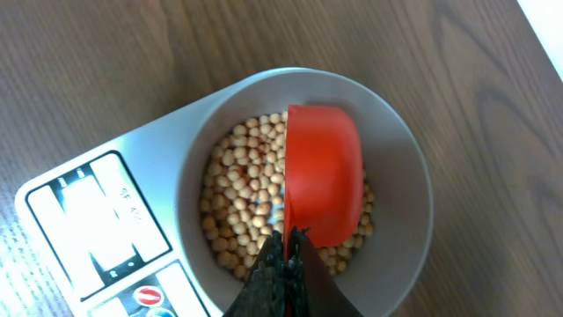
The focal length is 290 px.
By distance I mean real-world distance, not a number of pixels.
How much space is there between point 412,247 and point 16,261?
0.22 m

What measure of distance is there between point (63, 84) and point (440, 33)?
30.9cm

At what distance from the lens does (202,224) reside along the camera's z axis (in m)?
0.14

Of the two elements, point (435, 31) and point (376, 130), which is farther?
point (435, 31)

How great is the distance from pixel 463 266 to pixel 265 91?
8.99 inches

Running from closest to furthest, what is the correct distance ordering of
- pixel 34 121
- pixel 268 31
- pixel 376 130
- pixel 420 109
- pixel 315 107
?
1. pixel 315 107
2. pixel 376 130
3. pixel 34 121
4. pixel 268 31
5. pixel 420 109

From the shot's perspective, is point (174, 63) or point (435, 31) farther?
point (435, 31)

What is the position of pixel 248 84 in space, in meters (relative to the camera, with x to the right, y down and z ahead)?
(-0.013, -0.031, 0.124)

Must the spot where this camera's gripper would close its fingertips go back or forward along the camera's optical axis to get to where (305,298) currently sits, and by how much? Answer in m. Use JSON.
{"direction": "back", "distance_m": 0.033}

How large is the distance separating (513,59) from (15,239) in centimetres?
43.4

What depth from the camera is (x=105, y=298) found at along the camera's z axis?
0.520 ft

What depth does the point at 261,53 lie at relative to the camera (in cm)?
21.8

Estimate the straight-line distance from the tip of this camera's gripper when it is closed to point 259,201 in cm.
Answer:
6.2

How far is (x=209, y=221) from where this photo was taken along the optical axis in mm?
139

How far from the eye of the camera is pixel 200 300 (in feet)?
0.54

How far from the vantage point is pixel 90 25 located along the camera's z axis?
189mm

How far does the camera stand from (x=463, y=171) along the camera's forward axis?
0.25 m

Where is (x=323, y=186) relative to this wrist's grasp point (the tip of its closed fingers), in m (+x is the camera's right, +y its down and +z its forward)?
(0.016, -0.024, 0.008)

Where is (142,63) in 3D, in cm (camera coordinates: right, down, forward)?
(-9.3, -6.4, 19.5)

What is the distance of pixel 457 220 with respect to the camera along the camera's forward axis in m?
0.24

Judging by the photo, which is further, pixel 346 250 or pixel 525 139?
pixel 525 139

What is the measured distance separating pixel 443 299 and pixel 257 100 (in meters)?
0.22

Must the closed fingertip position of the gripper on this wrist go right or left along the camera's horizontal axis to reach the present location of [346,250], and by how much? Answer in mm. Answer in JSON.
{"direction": "right", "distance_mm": 39}

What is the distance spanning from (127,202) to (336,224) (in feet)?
0.40

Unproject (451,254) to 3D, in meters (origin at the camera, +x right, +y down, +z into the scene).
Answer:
(0.145, 0.082, 0.237)

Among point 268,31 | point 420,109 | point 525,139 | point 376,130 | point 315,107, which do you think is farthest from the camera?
point 525,139

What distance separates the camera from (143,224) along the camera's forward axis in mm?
163
